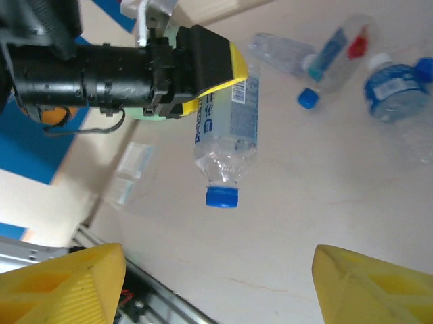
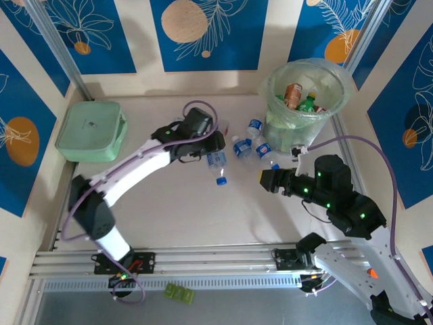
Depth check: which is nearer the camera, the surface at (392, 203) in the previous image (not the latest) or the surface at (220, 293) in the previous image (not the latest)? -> The surface at (392, 203) in the previous image (not the latest) sits closer.
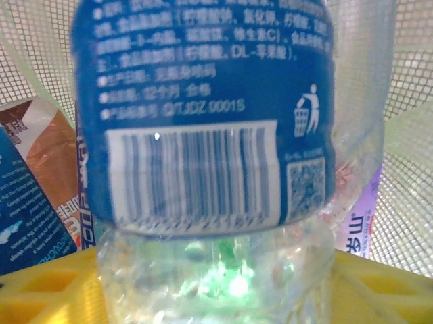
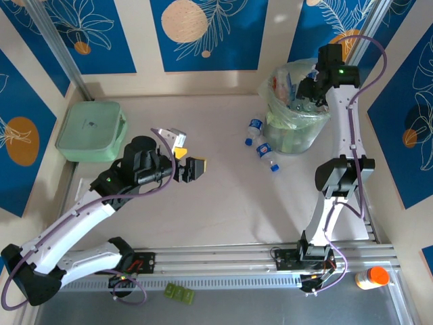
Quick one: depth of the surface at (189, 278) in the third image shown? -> The camera is 6.8 cm from the surface at (189, 278) in the third image shown.
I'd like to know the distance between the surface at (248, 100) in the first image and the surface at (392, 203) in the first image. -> 22.6 cm
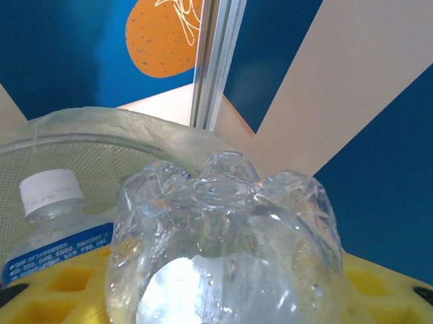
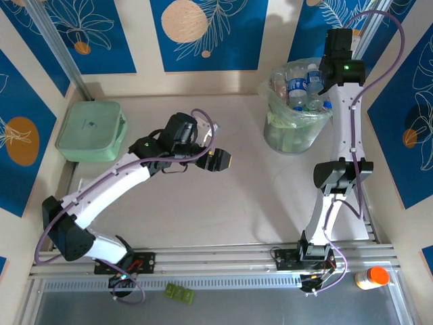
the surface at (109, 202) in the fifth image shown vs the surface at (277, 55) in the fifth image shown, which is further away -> The surface at (277, 55) in the fifth image shown, by depth.
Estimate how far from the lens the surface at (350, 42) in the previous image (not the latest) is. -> 24.3 cm, roughly.
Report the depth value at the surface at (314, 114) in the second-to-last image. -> That's 31.2 cm.
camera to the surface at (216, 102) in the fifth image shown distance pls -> The surface at (216, 102) in the fifth image shown sits about 48.3 cm away.
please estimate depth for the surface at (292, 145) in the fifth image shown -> Around 36.9 cm.
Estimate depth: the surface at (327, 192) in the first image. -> The camera is 38.1 cm from the surface at (327, 192) in the first image.
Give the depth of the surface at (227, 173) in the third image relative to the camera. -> Roughly 6.5 cm.
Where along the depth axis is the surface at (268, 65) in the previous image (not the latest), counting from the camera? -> It's roughly 34.7 cm from the lens.
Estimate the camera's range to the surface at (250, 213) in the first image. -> Maybe 44.8 cm.
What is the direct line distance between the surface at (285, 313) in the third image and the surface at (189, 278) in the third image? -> I'd say 2.7 cm.
